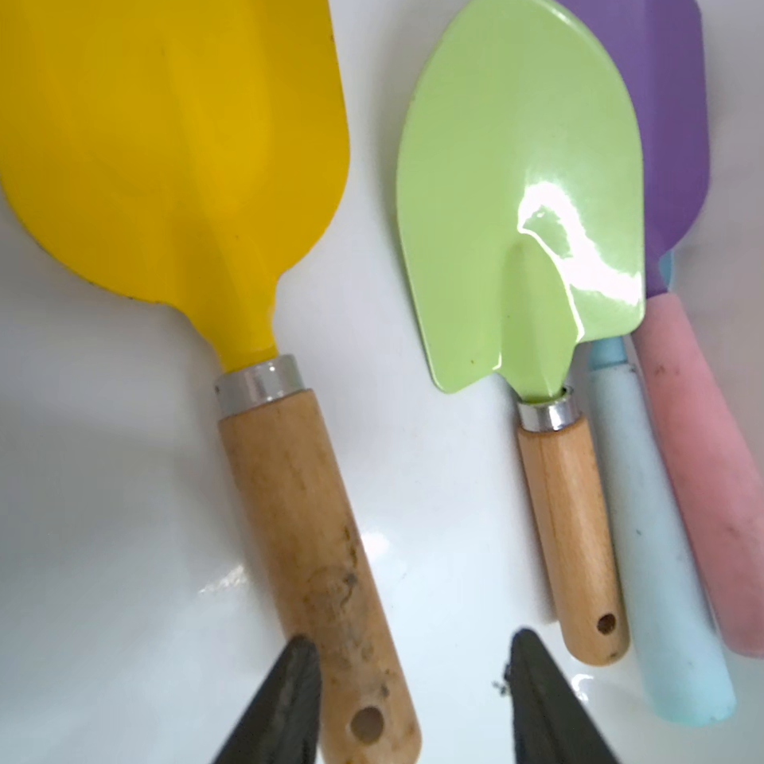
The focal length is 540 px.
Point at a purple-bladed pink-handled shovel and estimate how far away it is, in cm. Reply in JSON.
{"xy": [648, 26], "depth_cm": 17.6}
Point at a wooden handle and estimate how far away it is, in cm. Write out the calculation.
Pixel: (277, 444)
Endpoints: (278, 612), (373, 582)
Size in the image = sqrt((373 - 278)^2 + (612 - 582)^2) = 100 px
Actual size ≈ 2.0 cm
Depth = focal length * actual size / size in the image = 540 * 2.0 / 100 = 10.8 cm
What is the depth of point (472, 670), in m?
0.17
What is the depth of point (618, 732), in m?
0.19
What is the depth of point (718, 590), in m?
0.15
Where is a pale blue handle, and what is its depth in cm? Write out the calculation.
Pixel: (675, 636)
Endpoints: (614, 543), (682, 525)
Size in the image = sqrt((682 - 614)^2 + (543 - 525)^2) = 70 px
Actual size ≈ 2.1 cm
Depth = focal length * actual size / size in the image = 540 * 2.1 / 70 = 16.2 cm
